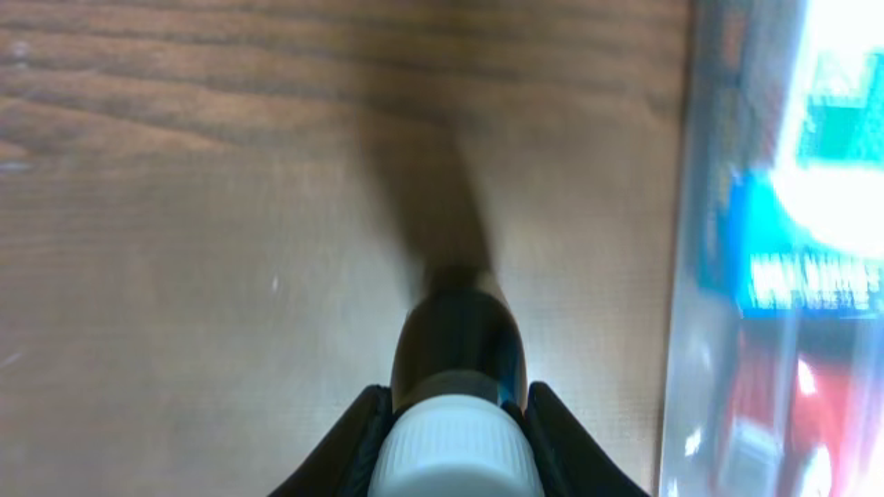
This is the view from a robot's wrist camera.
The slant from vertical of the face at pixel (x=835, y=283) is 83 degrees.
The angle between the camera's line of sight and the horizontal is 81 degrees.
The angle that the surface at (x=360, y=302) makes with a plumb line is 90 degrees.
